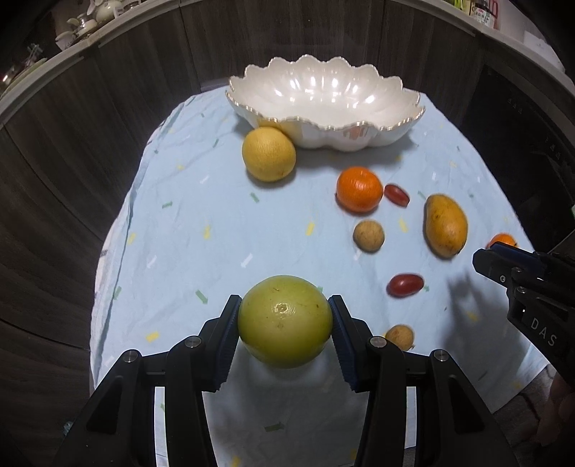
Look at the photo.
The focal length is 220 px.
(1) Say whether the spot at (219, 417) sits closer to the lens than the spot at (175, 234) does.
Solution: yes
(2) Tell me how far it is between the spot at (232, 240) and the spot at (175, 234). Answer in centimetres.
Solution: 6.3 cm
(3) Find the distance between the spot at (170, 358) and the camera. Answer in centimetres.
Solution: 6.2 cm
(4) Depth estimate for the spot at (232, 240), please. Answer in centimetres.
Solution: 19.8 cm
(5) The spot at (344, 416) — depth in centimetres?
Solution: 12.1 cm
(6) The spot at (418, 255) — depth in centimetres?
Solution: 18.3 cm
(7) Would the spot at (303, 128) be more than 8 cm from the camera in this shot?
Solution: yes
